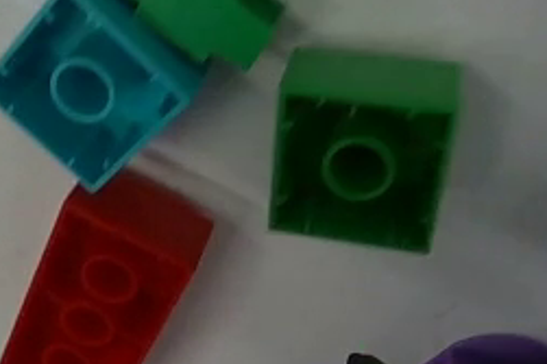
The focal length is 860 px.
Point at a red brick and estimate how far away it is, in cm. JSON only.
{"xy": [108, 301], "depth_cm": 19.6}
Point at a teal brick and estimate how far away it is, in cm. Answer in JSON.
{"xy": [90, 96], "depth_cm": 16.9}
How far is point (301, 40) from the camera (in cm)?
17.0
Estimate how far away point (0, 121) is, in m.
0.201
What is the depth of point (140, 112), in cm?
16.8
